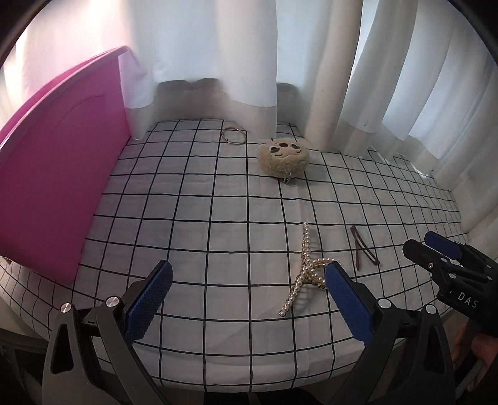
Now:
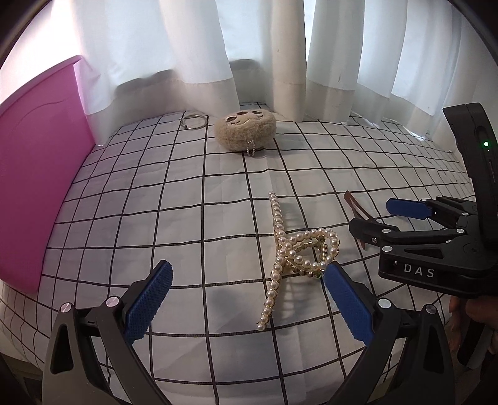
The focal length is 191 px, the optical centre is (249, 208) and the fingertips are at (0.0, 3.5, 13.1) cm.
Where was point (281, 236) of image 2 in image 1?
[308, 258]
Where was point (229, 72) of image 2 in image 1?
[275, 100]
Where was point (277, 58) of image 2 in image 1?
[319, 96]
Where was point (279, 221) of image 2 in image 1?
[308, 247]
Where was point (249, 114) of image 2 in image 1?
[290, 148]
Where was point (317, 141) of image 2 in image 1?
[336, 175]
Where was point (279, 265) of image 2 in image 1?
[302, 276]
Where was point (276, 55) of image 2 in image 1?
[319, 93]
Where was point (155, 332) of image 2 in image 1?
[204, 318]
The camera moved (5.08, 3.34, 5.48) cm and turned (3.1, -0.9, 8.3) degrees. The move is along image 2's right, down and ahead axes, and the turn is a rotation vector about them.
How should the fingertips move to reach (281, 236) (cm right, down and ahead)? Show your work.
Same point in image 1: (308, 258)
Lens distortion: too large to triangulate
Estimated depth ~ 13.4 cm
Right of the camera = (x - centre x) * depth / focal length = (281 - 249) * 13.4 / 191 = 2.2 cm
Down from the camera = (y - centre y) * depth / focal length = (236 - 208) * 13.4 / 191 = 2.0 cm
Offset = (right, down, depth) - fingertips = (2.2, 2.0, 13.4) - (0.0, 3.5, 13.1) = (2.2, -1.5, 0.3) cm
Would the fingertips close on that exact spot? maybe
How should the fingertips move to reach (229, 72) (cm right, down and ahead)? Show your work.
Same point in image 1: (275, 100)
Lens distortion: too large to triangulate
Estimated depth ~ 22.7 cm
Right of the camera ~ -2.9 cm
Down from the camera ~ -20.0 cm
Offset = (right, down, depth) - fingertips = (-2.9, -20.0, 22.7) - (0.0, 3.5, 13.1) = (-2.9, -23.5, 9.6) cm
Would the fingertips close on that exact spot? no
